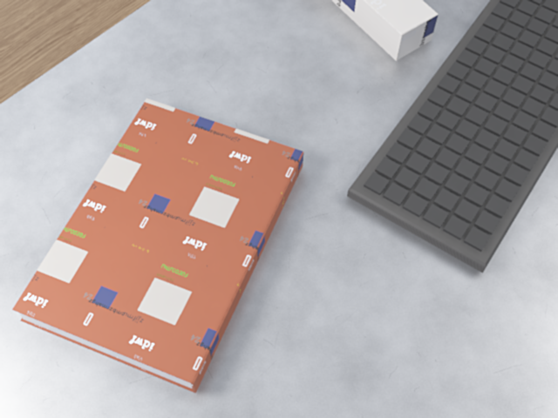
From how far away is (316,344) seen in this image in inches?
22.78

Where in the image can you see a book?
(163,244)

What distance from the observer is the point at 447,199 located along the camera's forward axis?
0.628m

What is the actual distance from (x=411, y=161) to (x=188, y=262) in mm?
212

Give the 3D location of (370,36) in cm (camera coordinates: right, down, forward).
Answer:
(9.1, -17.2, 74.3)

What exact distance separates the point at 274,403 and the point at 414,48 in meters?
0.376

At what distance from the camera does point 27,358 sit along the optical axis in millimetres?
570

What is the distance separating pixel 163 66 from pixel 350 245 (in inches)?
10.16

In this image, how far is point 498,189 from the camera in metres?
0.634

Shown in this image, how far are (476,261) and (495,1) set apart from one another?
0.298m

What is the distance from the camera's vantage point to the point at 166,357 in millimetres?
548

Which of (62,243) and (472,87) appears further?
(472,87)

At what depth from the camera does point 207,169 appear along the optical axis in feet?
2.077

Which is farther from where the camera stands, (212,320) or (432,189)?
(432,189)

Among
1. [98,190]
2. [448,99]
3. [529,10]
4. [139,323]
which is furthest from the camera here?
[529,10]

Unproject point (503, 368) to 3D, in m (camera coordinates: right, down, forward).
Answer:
(0.171, 0.122, 0.571)

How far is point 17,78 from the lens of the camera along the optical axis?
1626 mm

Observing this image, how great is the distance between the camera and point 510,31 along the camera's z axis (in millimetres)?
727
